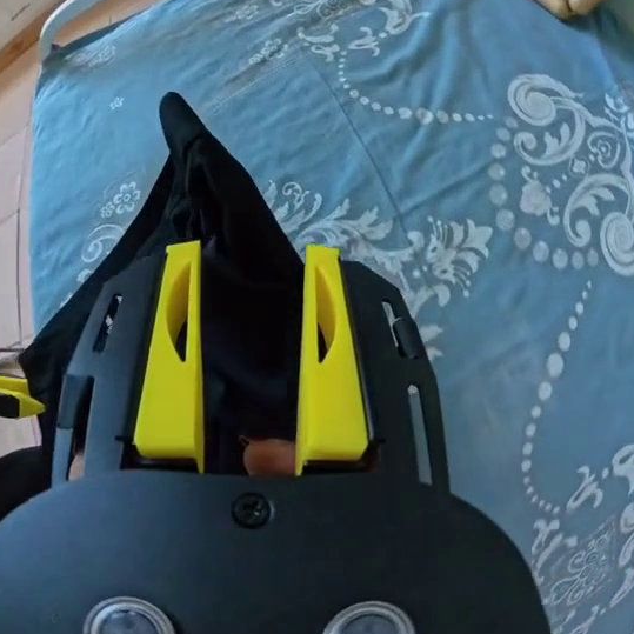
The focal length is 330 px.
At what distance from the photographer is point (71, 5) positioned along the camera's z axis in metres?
0.261

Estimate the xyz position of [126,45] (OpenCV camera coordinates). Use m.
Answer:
(-0.266, -0.390, 0.318)

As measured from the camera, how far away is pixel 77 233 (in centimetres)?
29.1

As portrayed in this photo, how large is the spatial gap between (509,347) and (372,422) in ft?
0.708

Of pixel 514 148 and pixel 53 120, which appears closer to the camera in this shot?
pixel 514 148

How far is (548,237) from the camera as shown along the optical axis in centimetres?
23.7

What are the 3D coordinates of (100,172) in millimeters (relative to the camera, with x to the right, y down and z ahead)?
(-243, -159, 296)

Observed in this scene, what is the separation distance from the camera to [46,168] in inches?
12.11

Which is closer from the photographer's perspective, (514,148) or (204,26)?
(514,148)

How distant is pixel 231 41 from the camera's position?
296 mm

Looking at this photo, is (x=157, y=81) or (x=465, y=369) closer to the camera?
(x=465, y=369)

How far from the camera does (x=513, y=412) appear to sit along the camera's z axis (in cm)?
23.6

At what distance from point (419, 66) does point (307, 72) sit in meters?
0.116

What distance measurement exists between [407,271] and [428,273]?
17 millimetres

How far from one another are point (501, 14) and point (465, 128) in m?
0.210

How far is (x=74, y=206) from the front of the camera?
0.296 metres

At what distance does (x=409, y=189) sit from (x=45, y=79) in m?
0.601

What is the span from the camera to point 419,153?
0.848ft

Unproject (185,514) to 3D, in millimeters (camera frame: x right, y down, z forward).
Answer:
(-20, 33, 47)

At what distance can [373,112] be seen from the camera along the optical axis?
0.267m

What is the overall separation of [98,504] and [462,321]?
25.0 cm
